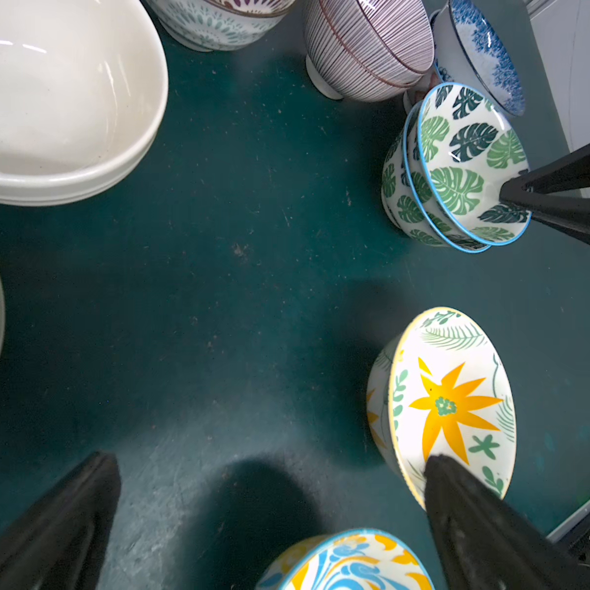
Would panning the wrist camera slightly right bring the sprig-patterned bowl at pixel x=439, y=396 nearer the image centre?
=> Yes.
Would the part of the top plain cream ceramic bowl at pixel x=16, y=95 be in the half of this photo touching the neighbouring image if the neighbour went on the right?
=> No.
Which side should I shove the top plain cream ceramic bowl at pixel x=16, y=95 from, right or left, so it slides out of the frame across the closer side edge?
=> Right.
